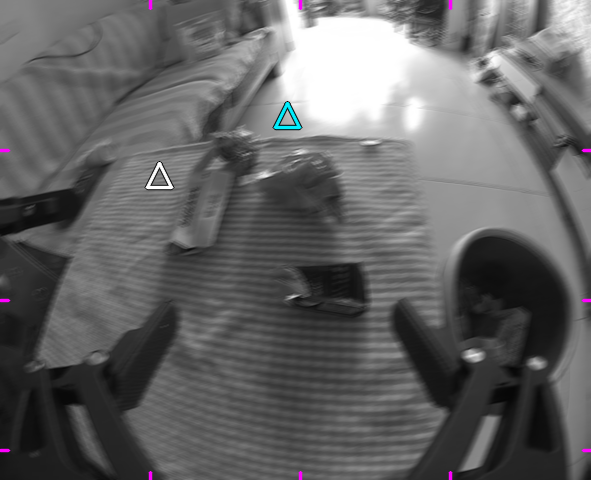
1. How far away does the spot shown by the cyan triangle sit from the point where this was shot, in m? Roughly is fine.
1.26 m
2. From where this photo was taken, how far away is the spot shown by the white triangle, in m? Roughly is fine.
0.40 m
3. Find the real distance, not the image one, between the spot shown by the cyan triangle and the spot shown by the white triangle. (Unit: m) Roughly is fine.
1.03 m
